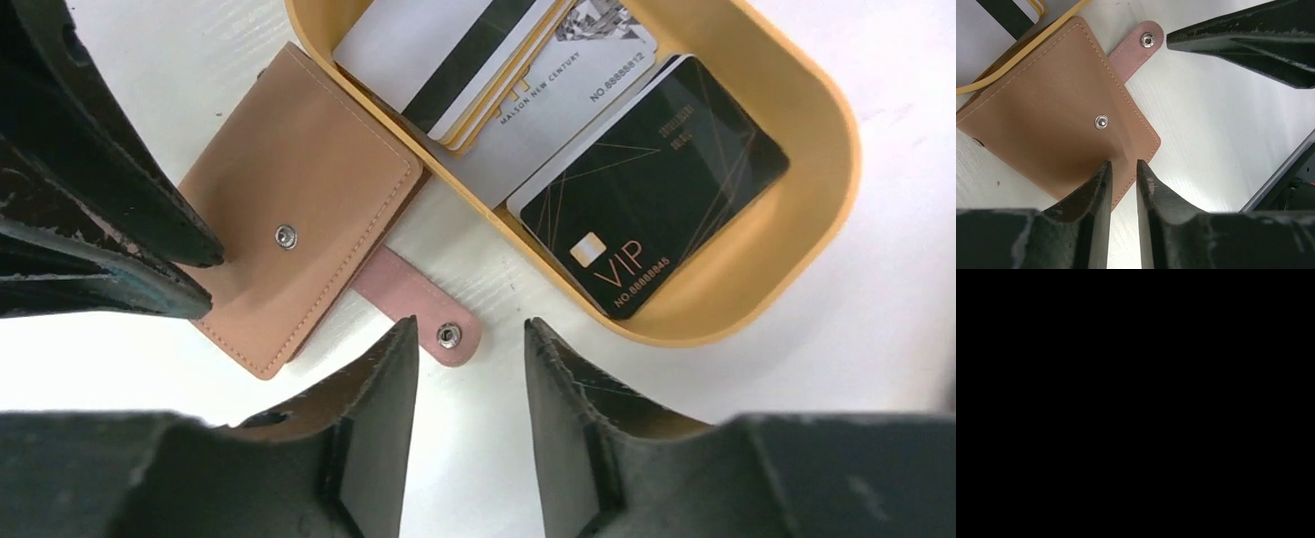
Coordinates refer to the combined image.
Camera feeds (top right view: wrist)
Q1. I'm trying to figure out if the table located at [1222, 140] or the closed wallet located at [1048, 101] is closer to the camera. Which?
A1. the closed wallet

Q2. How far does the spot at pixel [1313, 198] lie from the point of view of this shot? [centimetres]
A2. 27.7 cm

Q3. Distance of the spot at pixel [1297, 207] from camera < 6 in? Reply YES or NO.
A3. NO

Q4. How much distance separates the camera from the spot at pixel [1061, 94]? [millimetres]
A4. 122 mm

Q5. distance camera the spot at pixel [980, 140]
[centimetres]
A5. 11.4 cm

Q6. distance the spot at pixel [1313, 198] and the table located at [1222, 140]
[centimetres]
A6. 13.9 cm

